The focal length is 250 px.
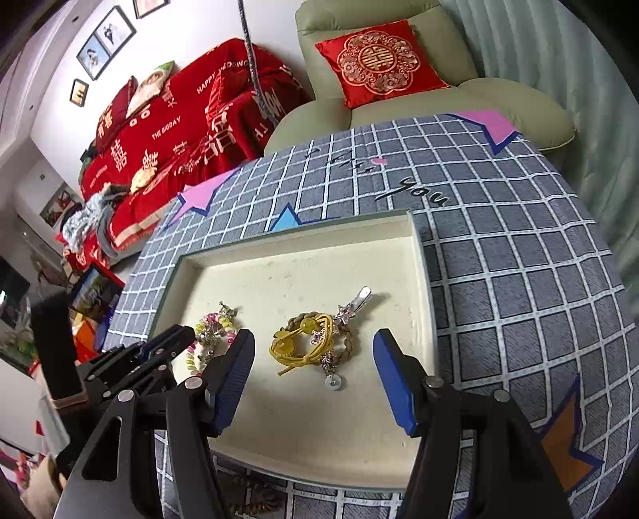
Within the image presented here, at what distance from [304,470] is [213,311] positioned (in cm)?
19.3

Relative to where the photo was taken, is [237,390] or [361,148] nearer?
[237,390]

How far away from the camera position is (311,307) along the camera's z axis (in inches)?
8.55

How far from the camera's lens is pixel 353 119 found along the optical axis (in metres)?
0.684

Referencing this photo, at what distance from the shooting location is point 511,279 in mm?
158

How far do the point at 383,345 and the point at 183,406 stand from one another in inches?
3.24

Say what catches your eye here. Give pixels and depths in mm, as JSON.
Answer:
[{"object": "shallow cream tray", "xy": [419, 256], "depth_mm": 175}, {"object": "grey grid tablecloth", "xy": [519, 280], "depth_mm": 155}]

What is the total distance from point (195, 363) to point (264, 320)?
90 millimetres

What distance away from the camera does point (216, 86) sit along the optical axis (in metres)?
0.762

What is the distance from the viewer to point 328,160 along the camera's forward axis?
1.154 feet

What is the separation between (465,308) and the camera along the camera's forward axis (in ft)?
0.543

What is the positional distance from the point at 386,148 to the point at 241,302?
0.955 feet

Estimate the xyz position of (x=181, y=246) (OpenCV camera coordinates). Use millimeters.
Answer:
(-231, -46, 386)

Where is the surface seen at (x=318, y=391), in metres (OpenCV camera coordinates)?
(0.005, 0.090, 0.173)

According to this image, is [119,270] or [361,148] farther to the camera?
[119,270]

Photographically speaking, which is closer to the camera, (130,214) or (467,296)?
(467,296)

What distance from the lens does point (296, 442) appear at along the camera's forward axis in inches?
6.10

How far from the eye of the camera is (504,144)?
23.9 centimetres
